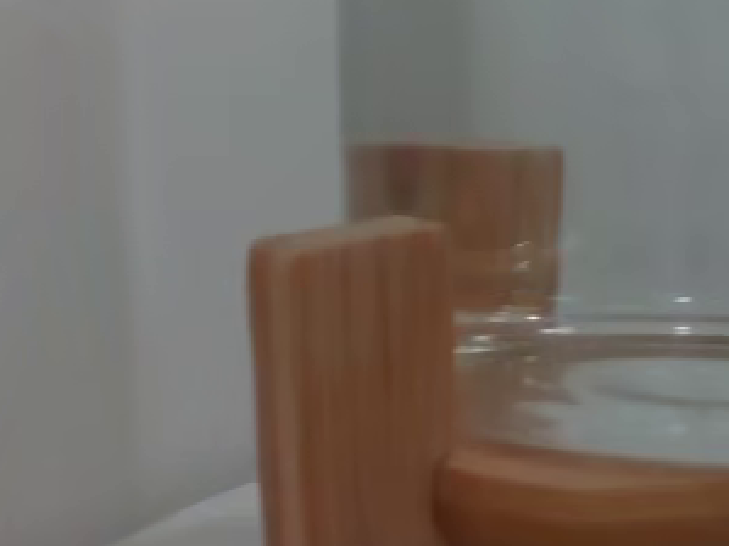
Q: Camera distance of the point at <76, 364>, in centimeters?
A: It's about 47.2cm away.
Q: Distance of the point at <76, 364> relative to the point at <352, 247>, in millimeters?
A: My estimate is 256mm.
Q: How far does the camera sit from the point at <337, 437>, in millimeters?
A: Estimated at 239mm.
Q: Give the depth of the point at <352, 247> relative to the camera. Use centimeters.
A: It's about 23.5cm away.
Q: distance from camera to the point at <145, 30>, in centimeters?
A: Somewhere near 47.6cm.
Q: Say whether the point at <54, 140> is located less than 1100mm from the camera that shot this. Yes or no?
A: yes
